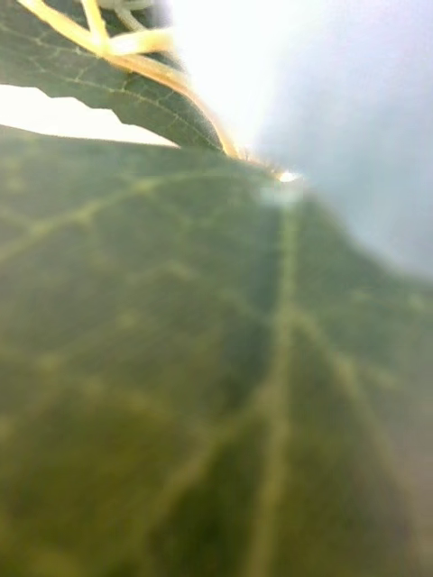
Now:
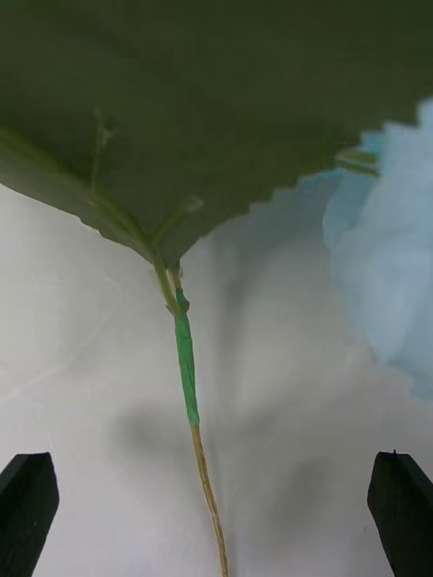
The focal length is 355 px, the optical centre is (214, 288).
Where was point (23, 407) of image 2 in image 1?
out of view
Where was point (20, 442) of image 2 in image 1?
out of view
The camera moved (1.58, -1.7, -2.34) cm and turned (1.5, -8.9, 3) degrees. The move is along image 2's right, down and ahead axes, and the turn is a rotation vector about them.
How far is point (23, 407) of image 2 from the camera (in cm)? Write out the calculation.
Same point in image 1: out of view, so can't triangulate
Depth ≈ 13.8 cm
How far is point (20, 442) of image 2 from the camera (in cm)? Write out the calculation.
Same point in image 1: out of view, so can't triangulate
Depth ≈ 14.1 cm
